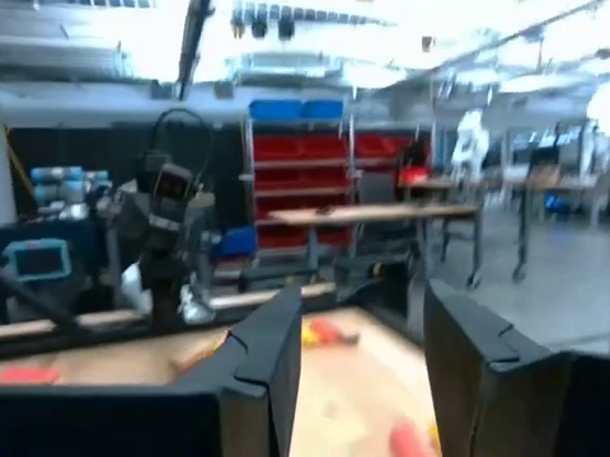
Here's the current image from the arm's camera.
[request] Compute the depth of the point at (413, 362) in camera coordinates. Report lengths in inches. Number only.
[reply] 23.1
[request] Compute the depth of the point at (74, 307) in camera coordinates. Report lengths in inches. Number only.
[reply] 107.6
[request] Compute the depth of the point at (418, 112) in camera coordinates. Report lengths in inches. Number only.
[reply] 191.3
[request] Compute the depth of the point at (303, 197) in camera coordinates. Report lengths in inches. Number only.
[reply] 172.1
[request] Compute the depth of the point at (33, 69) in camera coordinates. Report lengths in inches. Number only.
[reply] 171.8
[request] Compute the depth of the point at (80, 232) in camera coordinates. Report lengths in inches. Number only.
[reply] 96.2
